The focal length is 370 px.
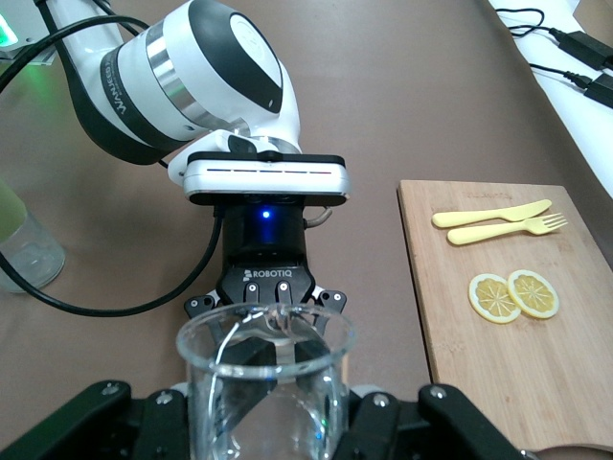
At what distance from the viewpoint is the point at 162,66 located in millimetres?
243

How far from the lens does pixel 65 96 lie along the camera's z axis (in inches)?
24.55

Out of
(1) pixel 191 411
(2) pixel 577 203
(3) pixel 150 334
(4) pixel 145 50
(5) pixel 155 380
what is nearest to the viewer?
(1) pixel 191 411

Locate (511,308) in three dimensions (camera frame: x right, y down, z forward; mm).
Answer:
(221, 83, 401)

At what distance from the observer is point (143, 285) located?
0.421 metres

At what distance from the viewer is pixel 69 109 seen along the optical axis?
0.603m

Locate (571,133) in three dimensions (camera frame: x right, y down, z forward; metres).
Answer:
(0.450, -0.168, 0.629)

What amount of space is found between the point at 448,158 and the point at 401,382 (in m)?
0.353

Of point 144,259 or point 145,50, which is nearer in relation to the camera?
point 145,50

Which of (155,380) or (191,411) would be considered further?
(155,380)

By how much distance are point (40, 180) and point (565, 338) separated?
679 mm

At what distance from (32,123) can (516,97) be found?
32.69 inches

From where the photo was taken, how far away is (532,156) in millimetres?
581

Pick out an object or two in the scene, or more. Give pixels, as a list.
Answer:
- glass (265, 383)

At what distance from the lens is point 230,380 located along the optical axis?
108 millimetres

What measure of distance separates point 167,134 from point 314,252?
234mm

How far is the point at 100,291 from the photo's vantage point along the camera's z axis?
41.4 centimetres

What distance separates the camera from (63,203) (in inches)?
19.16
